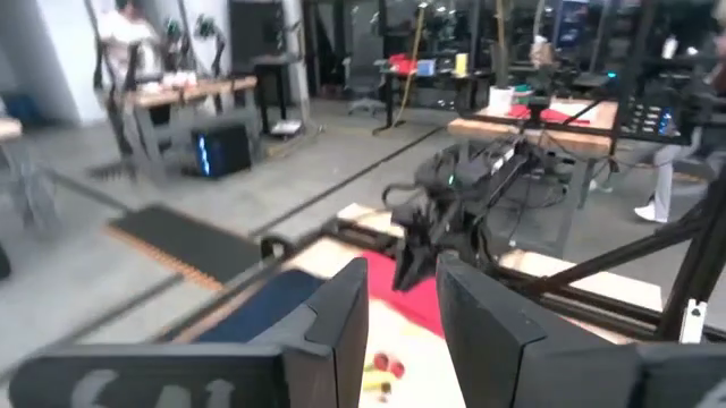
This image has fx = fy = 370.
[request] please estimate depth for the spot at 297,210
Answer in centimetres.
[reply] 288.5 cm
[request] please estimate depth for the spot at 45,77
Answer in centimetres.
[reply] 426.8 cm
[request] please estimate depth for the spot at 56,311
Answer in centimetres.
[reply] 193.4 cm
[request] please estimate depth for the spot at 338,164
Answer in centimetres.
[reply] 376.4 cm
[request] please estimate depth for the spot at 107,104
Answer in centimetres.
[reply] 307.3 cm
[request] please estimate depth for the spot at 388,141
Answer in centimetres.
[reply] 441.0 cm
